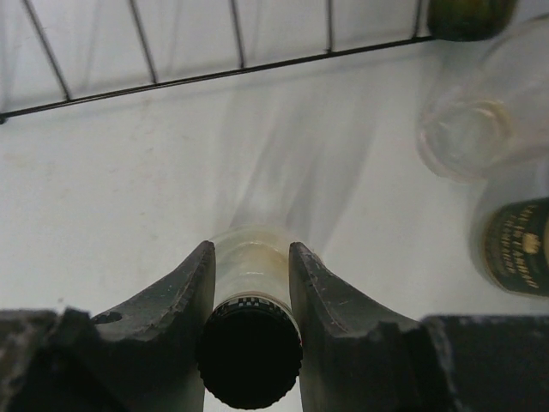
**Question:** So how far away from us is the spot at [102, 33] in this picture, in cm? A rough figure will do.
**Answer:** 37 centimeters.

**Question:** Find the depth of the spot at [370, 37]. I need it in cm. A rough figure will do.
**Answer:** 38 centimeters.

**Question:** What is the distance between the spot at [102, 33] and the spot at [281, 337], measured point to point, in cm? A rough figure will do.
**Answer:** 39 centimeters.

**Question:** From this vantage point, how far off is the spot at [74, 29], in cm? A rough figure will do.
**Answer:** 37 centimeters.

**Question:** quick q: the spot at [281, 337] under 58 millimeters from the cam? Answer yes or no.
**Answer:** No.

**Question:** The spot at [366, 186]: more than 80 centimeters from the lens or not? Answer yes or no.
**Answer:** No.

